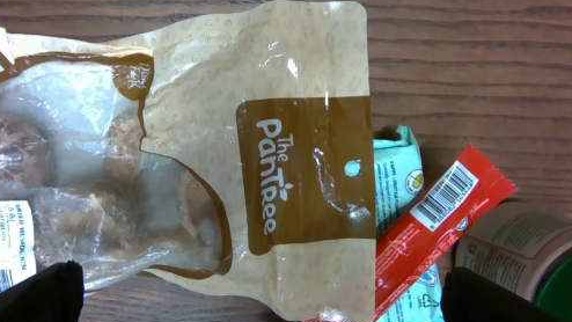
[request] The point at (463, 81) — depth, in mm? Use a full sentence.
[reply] From the viewpoint of this photo, the point at (463, 81) is 215 mm away.
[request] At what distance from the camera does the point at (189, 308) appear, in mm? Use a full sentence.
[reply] The depth at the point at (189, 308) is 215 mm.
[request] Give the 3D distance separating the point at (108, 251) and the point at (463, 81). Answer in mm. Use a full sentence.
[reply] As the crow flies, the point at (108, 251) to the point at (463, 81) is 208 mm.
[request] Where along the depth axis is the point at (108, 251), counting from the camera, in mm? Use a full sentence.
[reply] The distance between the camera and the point at (108, 251) comes out to 174 mm.
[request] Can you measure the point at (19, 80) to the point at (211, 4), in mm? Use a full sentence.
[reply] The actual distance between the point at (19, 80) and the point at (211, 4) is close to 98 mm.
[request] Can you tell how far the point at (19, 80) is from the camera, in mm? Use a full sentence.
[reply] The point at (19, 80) sits 164 mm from the camera.
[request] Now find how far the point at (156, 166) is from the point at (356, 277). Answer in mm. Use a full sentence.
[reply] As the crow flies, the point at (356, 277) to the point at (156, 166) is 111 mm.
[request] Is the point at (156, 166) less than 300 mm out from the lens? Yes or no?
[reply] Yes.
